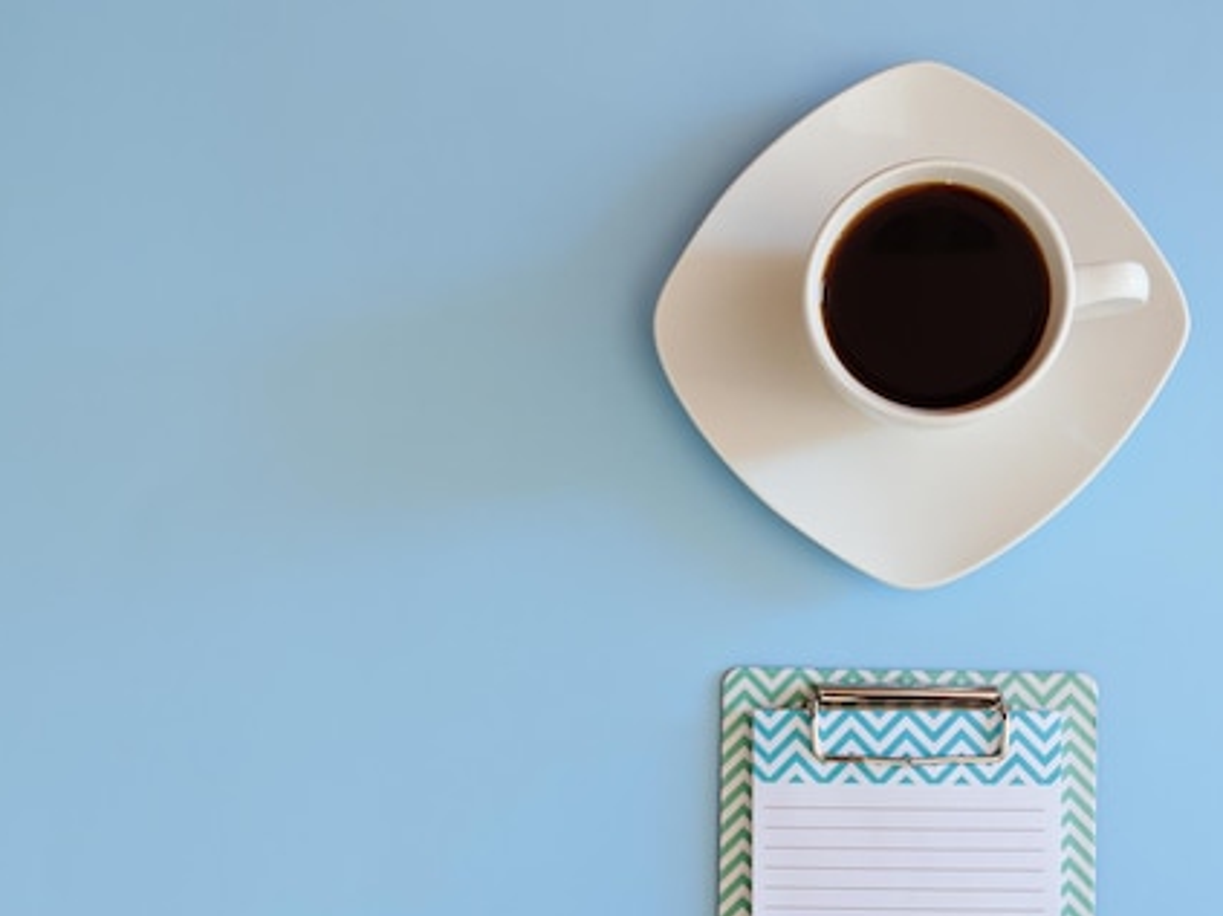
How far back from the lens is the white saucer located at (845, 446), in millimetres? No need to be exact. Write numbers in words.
Seven hundred eighty millimetres

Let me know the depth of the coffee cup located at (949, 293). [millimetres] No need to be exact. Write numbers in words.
Seven hundred forty-six millimetres

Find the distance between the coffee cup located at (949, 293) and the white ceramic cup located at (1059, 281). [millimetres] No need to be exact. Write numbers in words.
Thirty-five millimetres

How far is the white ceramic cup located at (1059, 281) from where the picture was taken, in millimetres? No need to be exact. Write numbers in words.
Seven hundred thirty-five millimetres

